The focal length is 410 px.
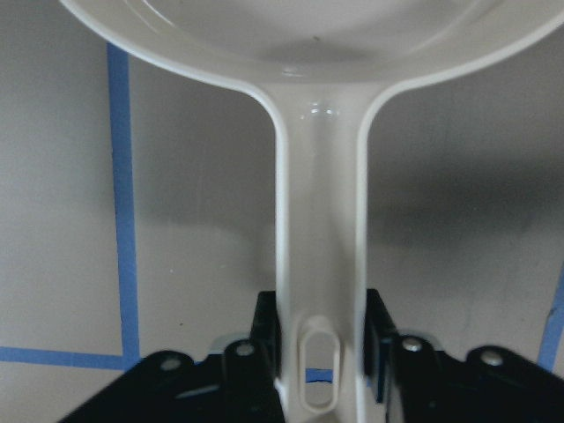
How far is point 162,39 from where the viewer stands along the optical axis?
177mm

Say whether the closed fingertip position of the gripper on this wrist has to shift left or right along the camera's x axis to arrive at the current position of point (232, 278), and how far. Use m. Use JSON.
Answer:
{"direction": "left", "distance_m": 0.042}

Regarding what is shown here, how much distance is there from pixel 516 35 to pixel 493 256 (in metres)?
0.11

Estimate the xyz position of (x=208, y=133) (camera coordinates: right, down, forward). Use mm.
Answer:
(-40, -38, 203)

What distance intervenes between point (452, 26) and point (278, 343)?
0.16 m

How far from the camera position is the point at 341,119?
0.16 m

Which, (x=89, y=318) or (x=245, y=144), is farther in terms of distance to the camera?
(x=89, y=318)

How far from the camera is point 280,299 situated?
15.2 cm

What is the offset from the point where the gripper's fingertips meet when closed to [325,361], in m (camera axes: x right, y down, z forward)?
(0.007, 0.040, 0.054)

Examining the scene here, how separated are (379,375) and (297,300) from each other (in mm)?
44

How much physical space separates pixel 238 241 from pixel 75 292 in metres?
0.10

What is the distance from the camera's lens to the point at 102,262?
0.22 metres

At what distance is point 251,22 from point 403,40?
0.07 meters

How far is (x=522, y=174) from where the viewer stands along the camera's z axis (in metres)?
0.21

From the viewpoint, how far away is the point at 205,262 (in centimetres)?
22.1

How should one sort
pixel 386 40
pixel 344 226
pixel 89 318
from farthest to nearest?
1. pixel 89 318
2. pixel 386 40
3. pixel 344 226

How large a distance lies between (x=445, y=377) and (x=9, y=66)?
0.22m

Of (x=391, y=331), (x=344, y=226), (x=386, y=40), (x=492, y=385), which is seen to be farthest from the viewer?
(x=386, y=40)

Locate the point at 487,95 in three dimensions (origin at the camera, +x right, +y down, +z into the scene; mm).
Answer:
(95, -55, 196)

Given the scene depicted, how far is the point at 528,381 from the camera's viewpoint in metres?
0.09

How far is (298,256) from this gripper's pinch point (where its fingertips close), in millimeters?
23

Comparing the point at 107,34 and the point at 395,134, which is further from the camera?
the point at 395,134

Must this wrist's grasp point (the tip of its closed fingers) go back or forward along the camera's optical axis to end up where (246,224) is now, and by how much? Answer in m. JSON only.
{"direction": "forward", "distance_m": 0.056}

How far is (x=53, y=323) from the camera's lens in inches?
9.17

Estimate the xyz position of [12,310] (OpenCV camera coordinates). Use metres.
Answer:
(-0.156, 0.057, 0.231)

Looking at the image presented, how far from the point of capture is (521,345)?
23.2cm
